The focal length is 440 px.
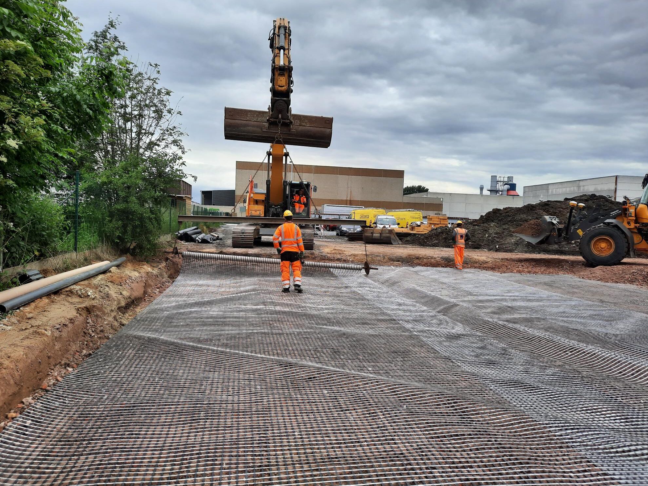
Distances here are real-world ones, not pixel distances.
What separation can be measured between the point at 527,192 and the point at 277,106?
45073 mm

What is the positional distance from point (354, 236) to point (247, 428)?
25019mm

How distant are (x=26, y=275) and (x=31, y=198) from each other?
114 centimetres

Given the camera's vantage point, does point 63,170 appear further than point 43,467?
Yes

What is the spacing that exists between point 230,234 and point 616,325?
22027mm

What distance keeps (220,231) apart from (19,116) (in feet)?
82.2

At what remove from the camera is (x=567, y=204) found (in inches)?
987

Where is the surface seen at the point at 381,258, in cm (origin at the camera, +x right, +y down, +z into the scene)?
(198, 52, 1510)

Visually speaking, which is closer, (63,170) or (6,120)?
(6,120)

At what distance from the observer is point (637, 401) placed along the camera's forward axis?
340 cm

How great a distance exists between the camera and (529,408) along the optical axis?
317cm

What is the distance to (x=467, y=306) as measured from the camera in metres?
6.59

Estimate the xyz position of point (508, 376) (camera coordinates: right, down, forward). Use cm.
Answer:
(163, 118, 388)

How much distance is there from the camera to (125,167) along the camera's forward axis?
31.0 ft

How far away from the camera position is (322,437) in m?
2.63

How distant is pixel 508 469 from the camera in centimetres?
236

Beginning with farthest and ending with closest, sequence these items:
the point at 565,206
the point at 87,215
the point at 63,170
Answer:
the point at 565,206 > the point at 87,215 > the point at 63,170

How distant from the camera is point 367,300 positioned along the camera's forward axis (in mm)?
7159

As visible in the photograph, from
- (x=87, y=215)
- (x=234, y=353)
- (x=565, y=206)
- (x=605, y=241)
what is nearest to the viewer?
(x=234, y=353)

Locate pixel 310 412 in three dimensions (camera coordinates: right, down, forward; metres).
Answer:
(-0.09, 1.14, 2.94)

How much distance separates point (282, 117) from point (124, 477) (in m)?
11.1

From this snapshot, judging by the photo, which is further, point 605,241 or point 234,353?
point 605,241

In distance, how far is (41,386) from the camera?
3709mm
